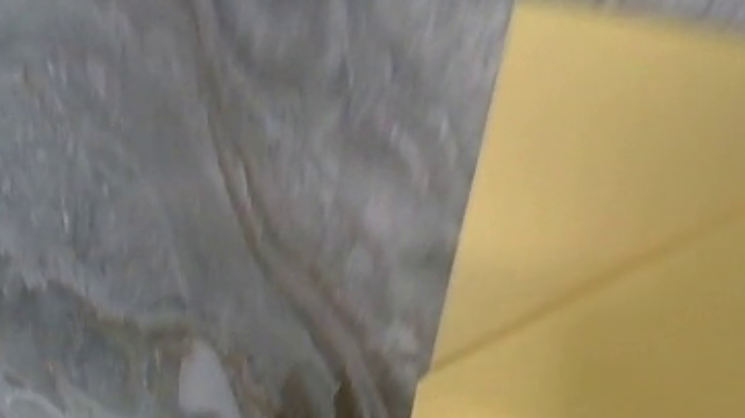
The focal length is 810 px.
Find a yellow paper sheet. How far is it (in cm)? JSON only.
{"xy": [636, 130], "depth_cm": 10.3}
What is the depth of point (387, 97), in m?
0.129
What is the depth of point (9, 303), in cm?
22.7
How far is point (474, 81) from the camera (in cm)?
11.8
